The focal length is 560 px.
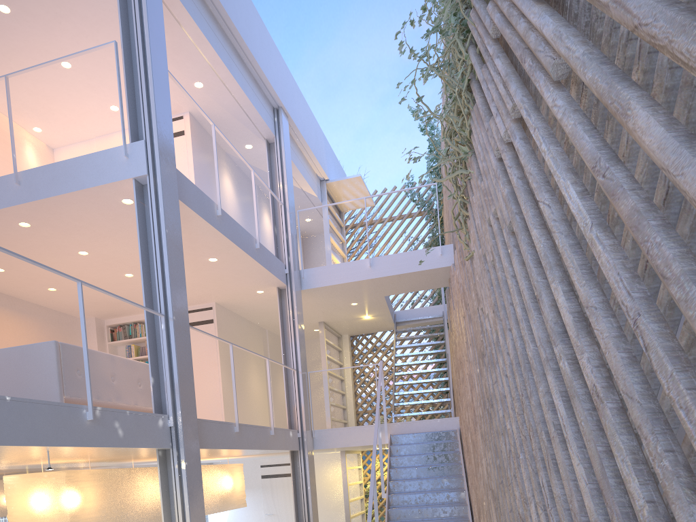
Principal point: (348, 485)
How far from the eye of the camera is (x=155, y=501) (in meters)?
3.97

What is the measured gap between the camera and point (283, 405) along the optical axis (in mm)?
6185

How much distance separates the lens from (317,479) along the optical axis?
21.5 ft

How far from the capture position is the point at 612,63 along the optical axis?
68 centimetres

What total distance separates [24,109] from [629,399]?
4889mm

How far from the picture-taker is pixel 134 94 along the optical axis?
109 inches

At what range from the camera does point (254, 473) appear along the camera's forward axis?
6757 millimetres

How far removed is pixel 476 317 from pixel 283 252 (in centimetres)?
269

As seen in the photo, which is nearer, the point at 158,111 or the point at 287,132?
the point at 158,111

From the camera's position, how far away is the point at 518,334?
1.40 m

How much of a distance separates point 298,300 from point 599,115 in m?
3.89

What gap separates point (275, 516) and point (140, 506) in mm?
2985

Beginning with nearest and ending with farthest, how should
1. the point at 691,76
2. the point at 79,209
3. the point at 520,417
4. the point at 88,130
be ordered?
the point at 691,76 → the point at 520,417 → the point at 79,209 → the point at 88,130

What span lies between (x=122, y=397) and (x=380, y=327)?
3792 millimetres

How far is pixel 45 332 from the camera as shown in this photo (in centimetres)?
458

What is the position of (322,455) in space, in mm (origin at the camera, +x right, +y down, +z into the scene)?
(-297, -359, 6522)

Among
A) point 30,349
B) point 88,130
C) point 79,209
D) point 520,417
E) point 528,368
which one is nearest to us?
point 528,368

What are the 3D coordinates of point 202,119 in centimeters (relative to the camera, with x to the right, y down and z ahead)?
(-108, -273, 417)

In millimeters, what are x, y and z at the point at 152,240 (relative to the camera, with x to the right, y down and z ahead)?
(-954, -1196, 2732)

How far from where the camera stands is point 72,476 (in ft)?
10.5

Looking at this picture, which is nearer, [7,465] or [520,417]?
[520,417]

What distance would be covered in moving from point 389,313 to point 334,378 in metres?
0.93

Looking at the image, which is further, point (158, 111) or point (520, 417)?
point (158, 111)
